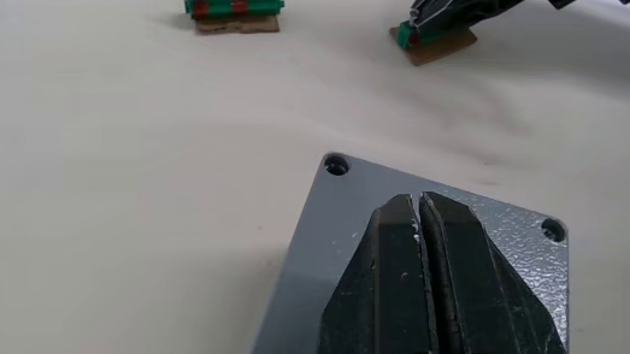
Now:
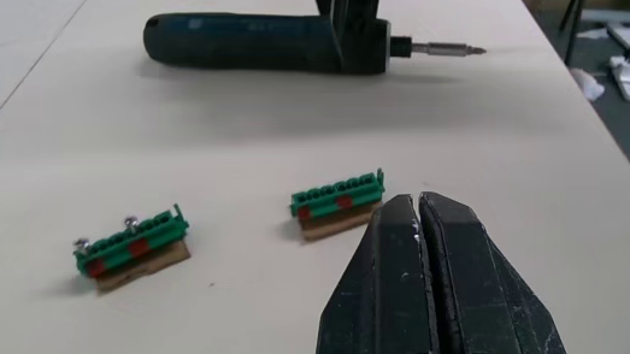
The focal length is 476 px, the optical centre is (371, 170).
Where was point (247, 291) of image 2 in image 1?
[322, 74]
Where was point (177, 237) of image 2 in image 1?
[272, 11]
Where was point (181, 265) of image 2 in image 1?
[270, 36]
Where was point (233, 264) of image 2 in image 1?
[314, 49]
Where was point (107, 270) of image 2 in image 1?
[209, 15]
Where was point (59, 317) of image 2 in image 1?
[160, 39]
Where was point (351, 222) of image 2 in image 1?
[425, 52]
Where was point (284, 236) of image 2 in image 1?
[364, 44]
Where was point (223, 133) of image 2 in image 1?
out of view
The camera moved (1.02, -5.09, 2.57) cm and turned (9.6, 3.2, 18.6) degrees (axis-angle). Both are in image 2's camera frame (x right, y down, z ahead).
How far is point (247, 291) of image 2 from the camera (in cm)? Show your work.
In image 1: (322, 74)
Lens distortion: small
With the camera's turn undone = (322, 74) rotated by (-9.6, -3.2, -18.6) degrees = (281, 178)
Shift in y = 178 - 291 = -113 px
Pixels from centre = 178 - 170 = 8 px
Depth = (focal length * move down - pixels from centre * move ahead) / shift = (476 * (-5.09) - 8 * 2.57) / (-113) = (-2422.84 - 20.56) / (-113) = -2443.4 / (-113) = 21.6 cm
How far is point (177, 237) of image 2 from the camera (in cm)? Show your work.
In image 1: (272, 11)
Lens distortion: small
With the camera's turn undone = (272, 11) rotated by (-9.6, -3.2, -18.6) degrees = (216, 135)
Shift in y = 135 - 237 = -102 px
Pixels from centre = 135 - 170 = -35 px
Depth = (focal length * move down - pixels from centre * move ahead) / shift = (476 * (-5.09) - (-35) * 2.57) / (-102) = (-2422.84 - (-89.95)) / (-102) = -2332.89 / (-102) = 22.9 cm
